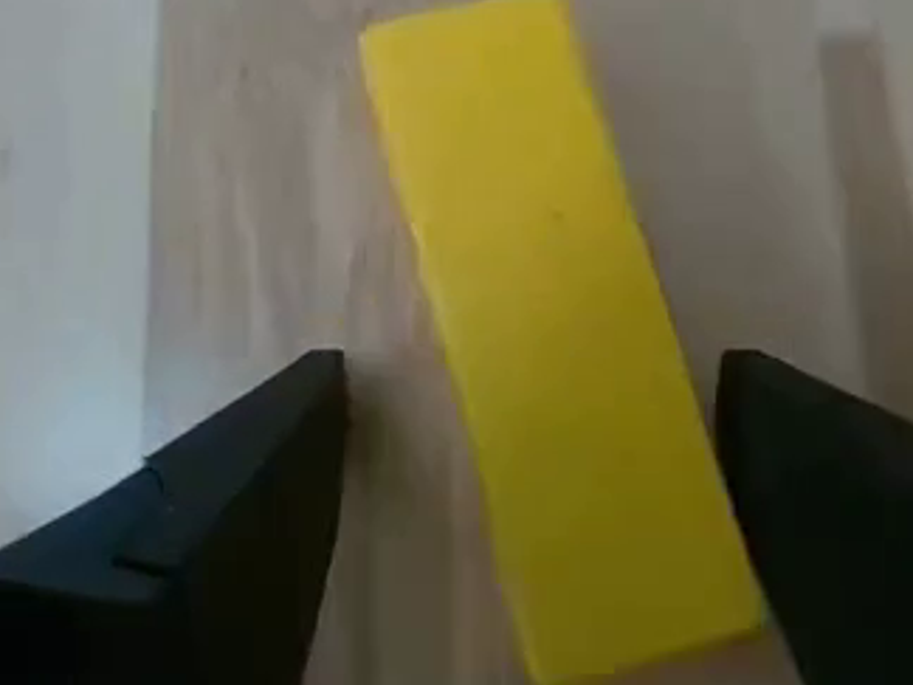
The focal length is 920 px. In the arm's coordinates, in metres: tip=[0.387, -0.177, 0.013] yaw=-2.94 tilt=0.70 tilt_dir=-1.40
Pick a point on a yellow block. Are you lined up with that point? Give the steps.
Yellow block: pixel (632, 587)
Spot straight below the gripper: (526, 401)
Offset right in the picture ≈ 0.009 m
Offset up in the picture ≈ -0.021 m
Picture right, in the arm's axes = (cos(yaw), sin(yaw)) = (cos(-2.94), sin(-2.94)) = (-0.980, -0.200)
Picture up, in the arm's axes = (-sin(yaw), cos(yaw)) = (0.200, -0.980)
Move = offset right × picture right + offset up × picture up = 0.009 × (-0.980, -0.200) + (-0.021) × (0.200, -0.980) = (-0.013, 0.019) m
Target = tip + move = (0.387, -0.177) + (-0.013, 0.019) = (0.374, -0.158) m
Length of the move = √((-0.013)² + 0.019²) = 0.023 m
Lined up (within 0.02 m)? 0.023 ≥ 0.02, so no
